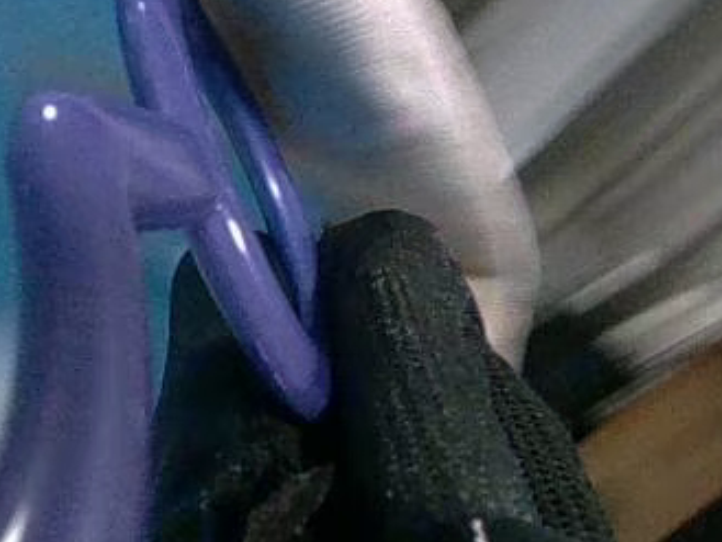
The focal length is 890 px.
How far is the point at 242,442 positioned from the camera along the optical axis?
64 millimetres

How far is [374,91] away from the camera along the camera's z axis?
0.09 metres

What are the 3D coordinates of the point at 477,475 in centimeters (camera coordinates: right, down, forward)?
(0.8, 1.4, 6.3)

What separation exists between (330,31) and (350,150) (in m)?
0.02

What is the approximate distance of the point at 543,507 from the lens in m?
0.06

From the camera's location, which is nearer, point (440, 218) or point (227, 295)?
point (227, 295)

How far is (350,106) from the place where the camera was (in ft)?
0.28

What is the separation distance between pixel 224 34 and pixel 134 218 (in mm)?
27

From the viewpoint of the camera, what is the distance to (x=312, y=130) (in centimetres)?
9.0

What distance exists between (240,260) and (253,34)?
2.5cm

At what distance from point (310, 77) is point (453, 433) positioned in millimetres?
37

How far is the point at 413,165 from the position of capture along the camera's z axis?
0.10 meters

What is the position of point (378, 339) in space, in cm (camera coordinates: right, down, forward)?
(0.1, 0.5, 6.9)

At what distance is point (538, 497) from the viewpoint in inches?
2.50

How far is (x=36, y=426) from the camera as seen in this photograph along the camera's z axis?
0.06m

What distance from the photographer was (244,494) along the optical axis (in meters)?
0.06

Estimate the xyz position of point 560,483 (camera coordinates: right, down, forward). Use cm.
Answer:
(1.4, 1.5, 6.5)

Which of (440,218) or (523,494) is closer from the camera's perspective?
(523,494)
